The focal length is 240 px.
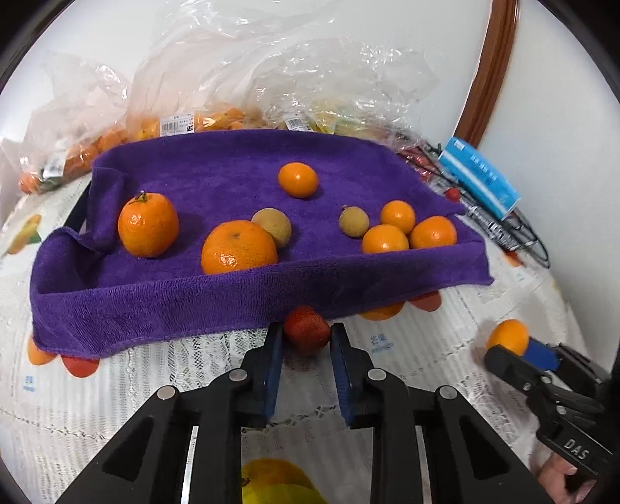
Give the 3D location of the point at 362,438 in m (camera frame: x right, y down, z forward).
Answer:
(0.029, 0.086, 0.097)

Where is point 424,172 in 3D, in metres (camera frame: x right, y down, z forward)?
(0.174, -0.143, 0.300)

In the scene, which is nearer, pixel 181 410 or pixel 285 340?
pixel 181 410

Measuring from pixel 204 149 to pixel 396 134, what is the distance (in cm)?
23.8

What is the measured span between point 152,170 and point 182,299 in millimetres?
188

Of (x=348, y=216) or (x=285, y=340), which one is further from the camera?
(x=348, y=216)

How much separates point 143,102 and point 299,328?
29.4 centimetres

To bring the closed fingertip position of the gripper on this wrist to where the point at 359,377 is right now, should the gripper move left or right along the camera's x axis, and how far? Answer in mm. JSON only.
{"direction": "right", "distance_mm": 20}

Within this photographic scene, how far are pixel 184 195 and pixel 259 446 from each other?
197mm

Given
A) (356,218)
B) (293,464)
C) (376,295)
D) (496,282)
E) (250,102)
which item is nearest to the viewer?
(293,464)

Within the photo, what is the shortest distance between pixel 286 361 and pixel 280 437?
0.041 m

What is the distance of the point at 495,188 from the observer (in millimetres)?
271

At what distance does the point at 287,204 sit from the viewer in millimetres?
199

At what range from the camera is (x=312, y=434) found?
0.314ft

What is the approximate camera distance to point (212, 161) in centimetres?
22.5

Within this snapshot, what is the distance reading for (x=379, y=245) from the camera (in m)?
0.151

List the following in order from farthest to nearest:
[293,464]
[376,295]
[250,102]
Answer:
[250,102]
[376,295]
[293,464]

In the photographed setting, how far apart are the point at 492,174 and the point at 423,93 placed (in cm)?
17.8

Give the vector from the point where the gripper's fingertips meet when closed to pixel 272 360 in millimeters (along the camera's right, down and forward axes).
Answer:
(-13, 2, -40)

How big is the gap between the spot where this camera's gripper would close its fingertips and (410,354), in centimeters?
6.9

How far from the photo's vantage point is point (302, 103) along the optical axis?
0.244 m

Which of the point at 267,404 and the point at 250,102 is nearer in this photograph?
the point at 267,404

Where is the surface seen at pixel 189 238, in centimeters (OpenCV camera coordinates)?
(-8.3, -2.2, 15.4)

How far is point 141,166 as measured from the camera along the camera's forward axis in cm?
19.1

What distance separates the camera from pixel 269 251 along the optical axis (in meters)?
0.125

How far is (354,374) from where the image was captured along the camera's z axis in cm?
8.1

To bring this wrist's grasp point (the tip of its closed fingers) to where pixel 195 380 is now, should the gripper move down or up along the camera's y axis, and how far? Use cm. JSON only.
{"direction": "down", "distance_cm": 2.1}
